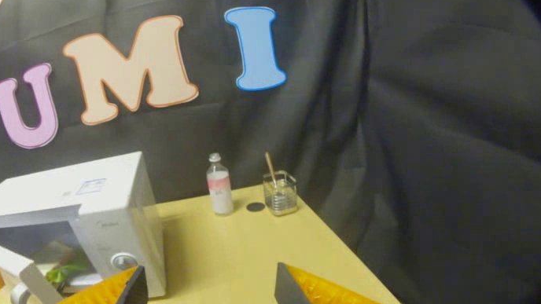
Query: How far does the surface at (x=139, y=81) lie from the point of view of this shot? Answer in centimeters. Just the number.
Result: 61.4
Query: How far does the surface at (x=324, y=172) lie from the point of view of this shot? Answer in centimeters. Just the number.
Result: 94.5
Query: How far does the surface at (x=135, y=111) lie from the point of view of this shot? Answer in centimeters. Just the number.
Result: 64.0
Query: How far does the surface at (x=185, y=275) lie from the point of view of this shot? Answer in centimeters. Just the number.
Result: 45.0
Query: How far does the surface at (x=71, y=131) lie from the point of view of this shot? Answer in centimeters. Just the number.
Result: 58.5
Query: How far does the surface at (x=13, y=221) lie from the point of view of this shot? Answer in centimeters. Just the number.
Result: 23.7
